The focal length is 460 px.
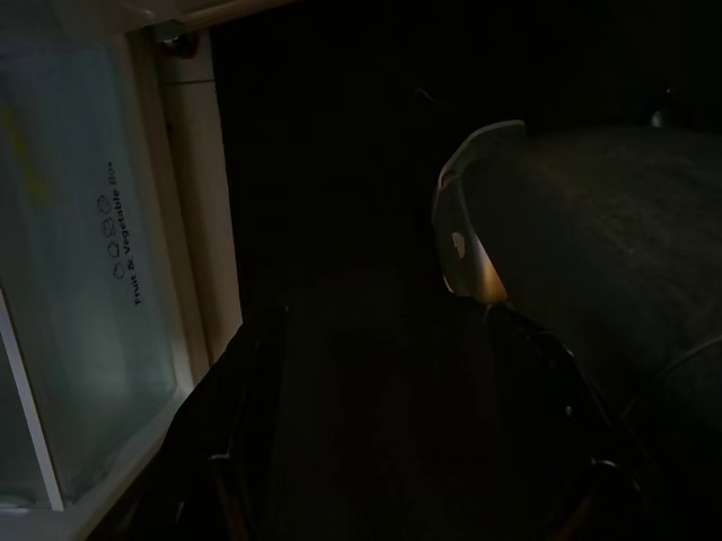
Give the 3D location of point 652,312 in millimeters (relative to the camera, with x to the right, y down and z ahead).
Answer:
(58, 9, 92)

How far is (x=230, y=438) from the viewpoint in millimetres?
66

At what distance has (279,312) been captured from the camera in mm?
97

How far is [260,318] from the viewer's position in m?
0.092

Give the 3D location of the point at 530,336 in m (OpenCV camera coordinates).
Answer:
(0.031, 0.013, 0.086)

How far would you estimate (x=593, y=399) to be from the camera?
0.070m

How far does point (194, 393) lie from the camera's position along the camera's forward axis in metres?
0.074

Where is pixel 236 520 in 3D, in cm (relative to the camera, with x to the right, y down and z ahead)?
(-1.8, 3.5, 6.2)

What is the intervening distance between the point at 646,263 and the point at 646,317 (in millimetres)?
12

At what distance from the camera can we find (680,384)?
86 millimetres

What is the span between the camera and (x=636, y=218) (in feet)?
0.345

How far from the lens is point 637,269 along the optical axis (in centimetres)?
9.7

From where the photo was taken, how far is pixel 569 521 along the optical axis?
0.065m
